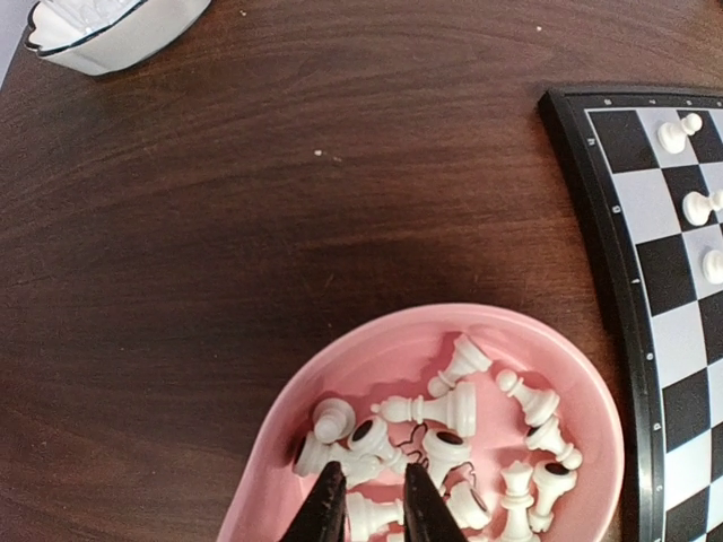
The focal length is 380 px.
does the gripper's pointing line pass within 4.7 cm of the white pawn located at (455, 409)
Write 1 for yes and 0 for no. 1
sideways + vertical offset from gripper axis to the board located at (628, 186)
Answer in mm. Move 110 mm right and 68 mm up.
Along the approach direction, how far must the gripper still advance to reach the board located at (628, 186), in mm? 80 mm more.
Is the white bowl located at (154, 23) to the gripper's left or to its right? Easy: left.
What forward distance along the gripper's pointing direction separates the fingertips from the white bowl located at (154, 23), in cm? Close to 12.8 cm.
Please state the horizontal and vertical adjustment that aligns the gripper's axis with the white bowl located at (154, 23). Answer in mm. Go 119 mm left and 152 mm up.
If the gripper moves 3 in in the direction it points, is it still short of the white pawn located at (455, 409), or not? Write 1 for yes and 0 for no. 0
